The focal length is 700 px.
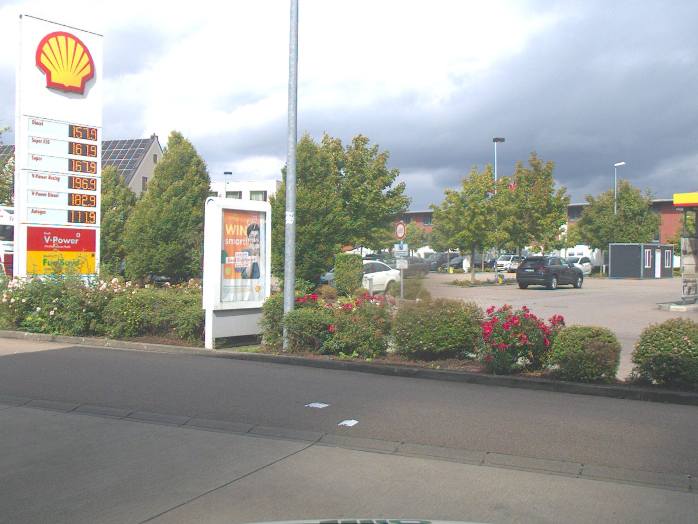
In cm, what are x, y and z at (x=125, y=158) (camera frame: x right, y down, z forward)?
(-2507, -1107, 7872)

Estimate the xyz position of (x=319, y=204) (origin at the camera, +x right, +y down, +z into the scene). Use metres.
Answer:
(-1.11, -2.04, 26.32)

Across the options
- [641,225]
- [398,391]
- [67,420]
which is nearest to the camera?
[67,420]

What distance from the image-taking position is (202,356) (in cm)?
1176

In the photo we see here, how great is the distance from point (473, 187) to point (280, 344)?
89.4ft

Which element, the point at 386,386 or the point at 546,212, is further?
the point at 546,212

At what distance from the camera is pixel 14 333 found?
14.6m

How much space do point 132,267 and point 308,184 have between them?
13.7 meters

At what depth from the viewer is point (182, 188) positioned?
32.3 m

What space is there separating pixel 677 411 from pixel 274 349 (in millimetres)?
7039

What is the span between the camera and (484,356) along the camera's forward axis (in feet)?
31.2

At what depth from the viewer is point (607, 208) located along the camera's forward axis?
51.9 meters

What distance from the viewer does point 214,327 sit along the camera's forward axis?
13.0m

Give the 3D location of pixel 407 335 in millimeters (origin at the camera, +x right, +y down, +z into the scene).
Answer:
(865, 1037, 10496)

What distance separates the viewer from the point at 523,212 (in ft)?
141

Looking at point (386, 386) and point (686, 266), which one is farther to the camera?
point (686, 266)

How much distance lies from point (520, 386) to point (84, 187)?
12724 mm

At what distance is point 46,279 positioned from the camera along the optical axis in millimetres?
16920

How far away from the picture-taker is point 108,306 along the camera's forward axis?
14.4m

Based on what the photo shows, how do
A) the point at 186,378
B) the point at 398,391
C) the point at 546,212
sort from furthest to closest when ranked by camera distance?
the point at 546,212 → the point at 186,378 → the point at 398,391

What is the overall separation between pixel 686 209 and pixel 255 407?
66.7 feet

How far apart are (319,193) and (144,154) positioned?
56.5 meters

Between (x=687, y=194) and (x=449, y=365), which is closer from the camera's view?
(x=449, y=365)
